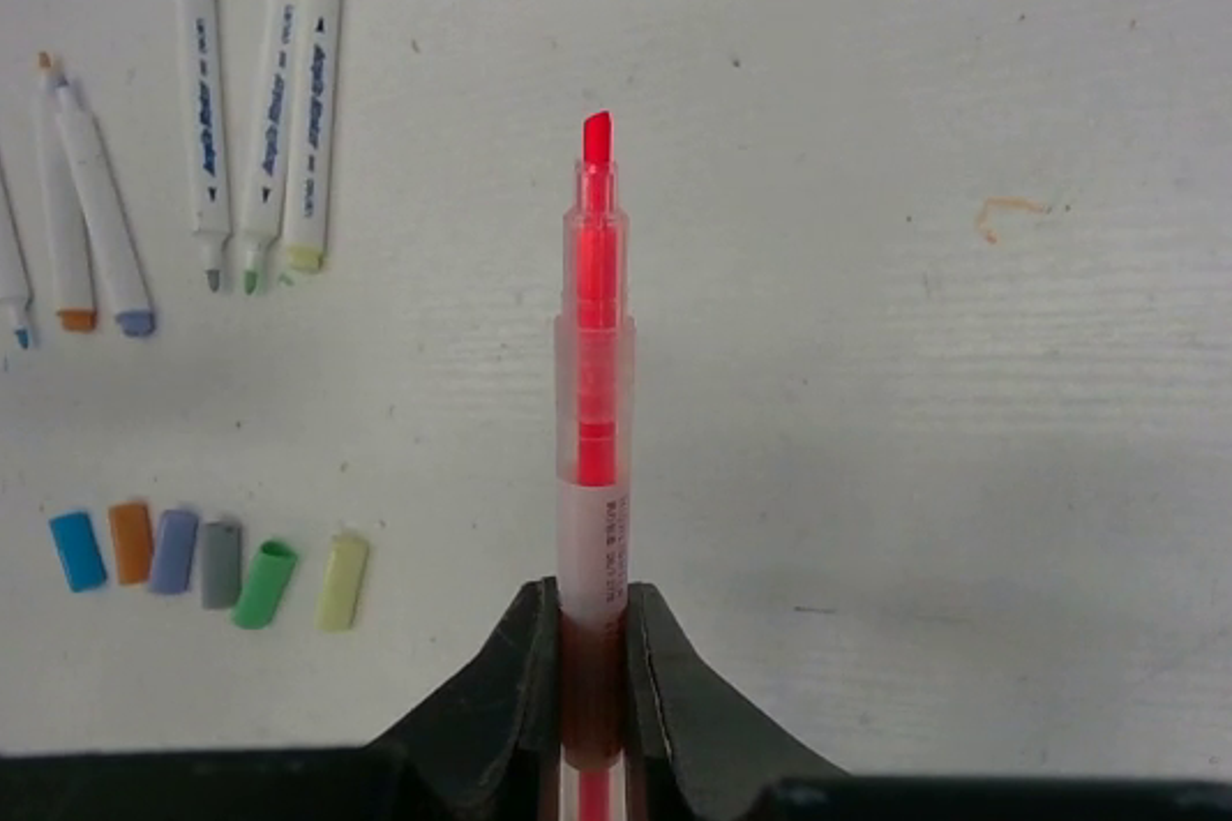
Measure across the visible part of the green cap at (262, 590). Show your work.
True size ≈ 3.3 cm
Edge pixels: (246, 629), (283, 542)
Size in pixels = √((283 - 246)² + (629 - 542)²) = 95 px
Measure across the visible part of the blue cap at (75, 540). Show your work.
True size ≈ 3.1 cm
Edge pixels: (67, 513), (90, 588)
Size in pixels = √((90 - 67)² + (588 - 513)²) = 78 px
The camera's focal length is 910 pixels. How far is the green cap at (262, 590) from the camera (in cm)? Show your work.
Distance from the camera = focal length × true size / size in pixels = 910 × 3.3 / 95 = 31.6 cm
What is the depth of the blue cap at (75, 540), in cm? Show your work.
Distance from the camera = focal length × true size / size in pixels = 910 × 3.1 / 78 = 36.2 cm
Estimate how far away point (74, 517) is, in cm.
35.5
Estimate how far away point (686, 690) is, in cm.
9.9
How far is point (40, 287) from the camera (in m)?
0.368
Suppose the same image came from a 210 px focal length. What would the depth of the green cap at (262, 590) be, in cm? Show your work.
Distance from the camera = focal length × true size / size in pixels = 210 × 3.3 / 95 = 7.3 cm
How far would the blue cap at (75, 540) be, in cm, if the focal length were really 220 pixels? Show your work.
Distance from the camera = focal length × true size / size in pixels = 220 × 3.1 / 78 = 8.7 cm
